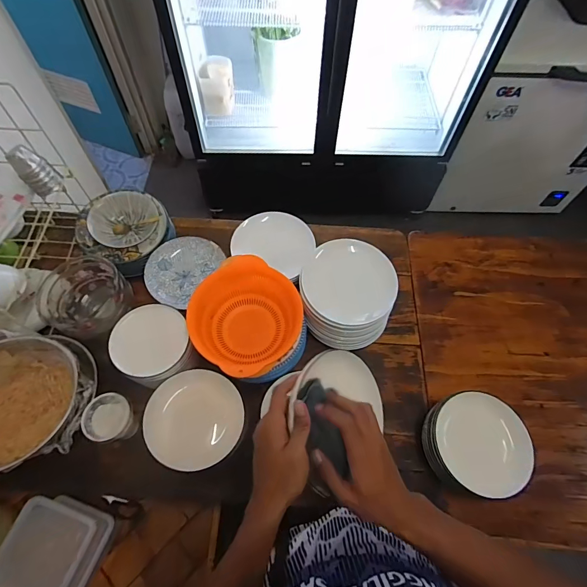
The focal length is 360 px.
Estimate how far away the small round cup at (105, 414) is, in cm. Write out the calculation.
Endpoints: (80, 422), (137, 422)
Physical size ≈ 11.7 cm
Size in the image = 137 - 80 = 57 px
Depth = focal length × physical size / size in the image = 360 × 11.7 / 57 = 73.9 cm
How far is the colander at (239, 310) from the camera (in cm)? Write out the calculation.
Endpoints: (201, 281), (291, 353)
Physical size ≈ 24.6 cm
Size in the image = √((291 - 201)² + (353 - 281)²) = 115 px
Depth = focal length × physical size / size in the image = 360 × 24.6 / 115 = 77.0 cm
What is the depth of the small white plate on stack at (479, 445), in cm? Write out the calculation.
Endpoints: (487, 393), (487, 498)
Physical size ≈ 20.8 cm
Size in the image = 498 - 393 = 105 px
Depth = focal length × physical size / size in the image = 360 × 20.8 / 105 = 71.3 cm
